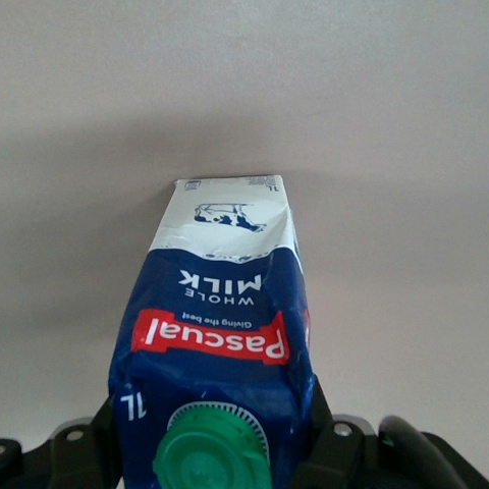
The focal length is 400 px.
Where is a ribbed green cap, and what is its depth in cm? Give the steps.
Pixel: (212, 451)
Edge pixels: (158, 445), (264, 445)
Span in pixels = 264 - 158 = 106 px
Real span ≈ 3.0 cm
Distance from the camera = focal length · real span / span in pixels = 400 · 3.0 / 106 = 11.3 cm
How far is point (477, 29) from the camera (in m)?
0.258
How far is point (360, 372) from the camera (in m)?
0.368
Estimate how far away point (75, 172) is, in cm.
27.8
